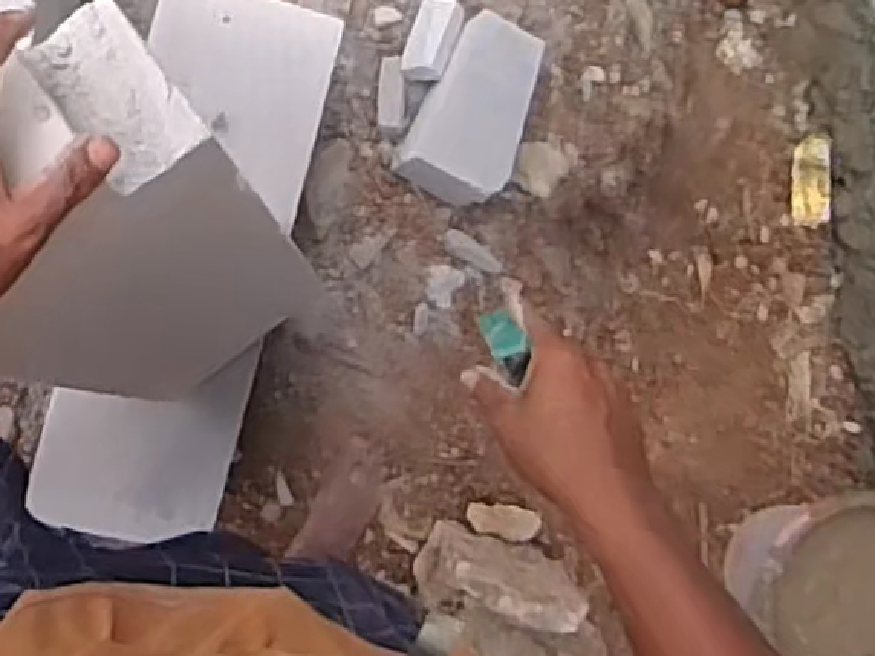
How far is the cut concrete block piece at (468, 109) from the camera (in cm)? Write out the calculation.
Endpoints: (523, 30), (436, 198)
Actual span ≈ 22.4 cm
Apparent span = √((523 − 436)² + (198 − 30)²) = 189 px
Focal length ≈ 1030 px
Distance = focal length × actual span / apparent span = 1030 × 22.4 / 189 = 122.1 cm
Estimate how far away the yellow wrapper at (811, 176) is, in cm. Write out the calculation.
Endpoints: (811, 134), (810, 230)
Actual span ≈ 14.8 cm
Apparent span = √((811 − 810)² + (230 − 134)²) = 96 px
Distance = focal length × actual span / apparent span = 1030 × 14.8 / 96 = 158.8 cm
